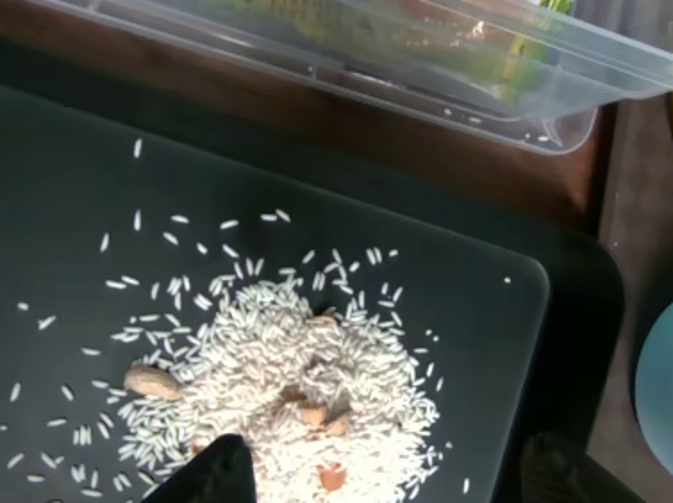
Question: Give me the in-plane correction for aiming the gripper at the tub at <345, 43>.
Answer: 1.4 cm left; 4.9 cm up

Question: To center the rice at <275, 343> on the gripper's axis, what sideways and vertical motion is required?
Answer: 4.2 cm left; 5.9 cm down

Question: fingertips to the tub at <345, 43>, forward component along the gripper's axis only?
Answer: approximately 16.4 cm

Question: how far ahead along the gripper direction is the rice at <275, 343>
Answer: approximately 12.0 cm

